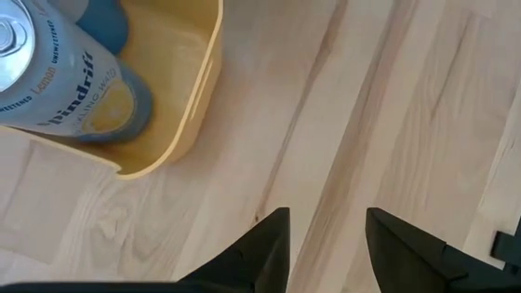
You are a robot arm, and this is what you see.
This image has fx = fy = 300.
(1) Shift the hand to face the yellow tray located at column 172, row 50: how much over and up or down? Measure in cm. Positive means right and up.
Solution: -11.8, 6.4
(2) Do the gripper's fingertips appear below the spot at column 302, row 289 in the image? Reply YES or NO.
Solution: NO
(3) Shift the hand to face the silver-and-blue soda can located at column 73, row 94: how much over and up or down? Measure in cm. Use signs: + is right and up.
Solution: -12.4, 4.0
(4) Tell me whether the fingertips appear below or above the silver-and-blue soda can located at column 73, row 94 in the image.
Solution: below
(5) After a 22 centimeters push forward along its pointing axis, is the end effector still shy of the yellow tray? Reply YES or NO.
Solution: NO
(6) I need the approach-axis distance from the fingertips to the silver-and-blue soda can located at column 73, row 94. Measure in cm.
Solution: 5.6
